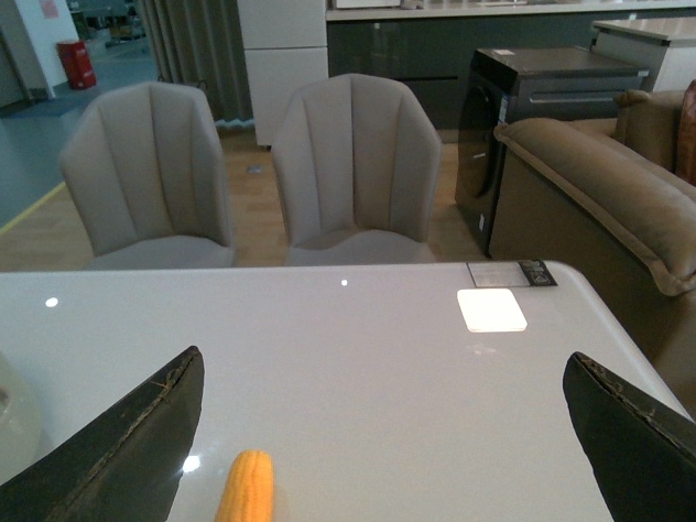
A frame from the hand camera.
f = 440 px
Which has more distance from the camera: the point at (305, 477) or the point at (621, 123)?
the point at (621, 123)
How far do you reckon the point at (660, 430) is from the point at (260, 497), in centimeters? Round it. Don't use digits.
thirty-seven centimetres
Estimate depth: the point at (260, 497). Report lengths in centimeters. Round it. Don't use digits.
thirty-seven centimetres
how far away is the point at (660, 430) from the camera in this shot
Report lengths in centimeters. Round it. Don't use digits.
seven centimetres
